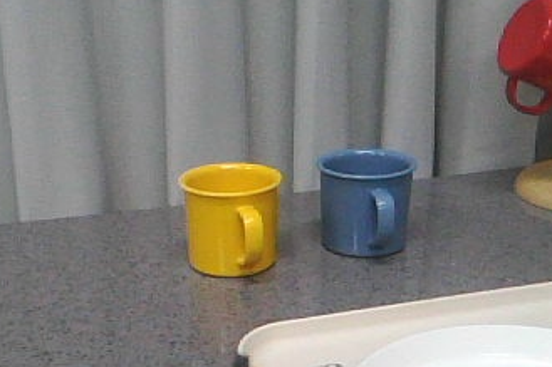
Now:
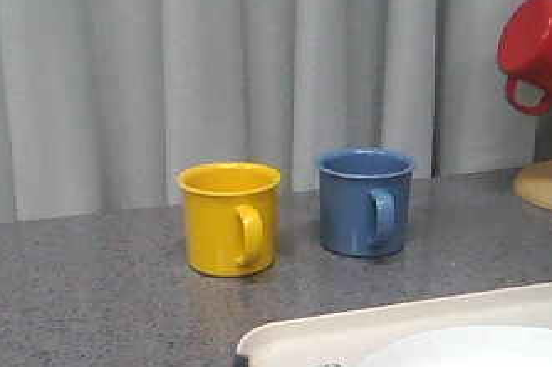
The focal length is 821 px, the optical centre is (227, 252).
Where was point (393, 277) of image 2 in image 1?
[394, 277]
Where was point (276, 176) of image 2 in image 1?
[276, 177]
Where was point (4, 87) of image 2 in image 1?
[5, 89]
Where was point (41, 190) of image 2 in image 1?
[42, 191]
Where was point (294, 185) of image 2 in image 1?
[295, 185]
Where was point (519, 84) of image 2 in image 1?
[519, 85]
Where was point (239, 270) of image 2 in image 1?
[240, 270]
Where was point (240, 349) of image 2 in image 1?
[241, 349]
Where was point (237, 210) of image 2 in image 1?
[238, 210]
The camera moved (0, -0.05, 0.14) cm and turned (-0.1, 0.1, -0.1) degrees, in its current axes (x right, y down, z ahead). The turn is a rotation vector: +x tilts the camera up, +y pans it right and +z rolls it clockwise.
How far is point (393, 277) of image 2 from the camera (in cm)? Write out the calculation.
Same point in image 1: (394, 277)
Lens distortion: small
Without the rotation = (394, 277) rotated by (0.1, -0.1, 0.1) degrees = (392, 276)
Parallax in x = 392 - 393 = -1 px, too small to triangulate
Depth by eye ~ 60.8 cm
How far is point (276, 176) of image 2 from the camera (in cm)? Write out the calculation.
Same point in image 1: (276, 177)
Lens distortion: small
Without the rotation = (276, 177) rotated by (0.1, -0.1, 0.1) degrees = (275, 176)
Parallax in x = 275 - 276 = -1 px, too small to triangulate
Depth by eye ~ 62.7 cm
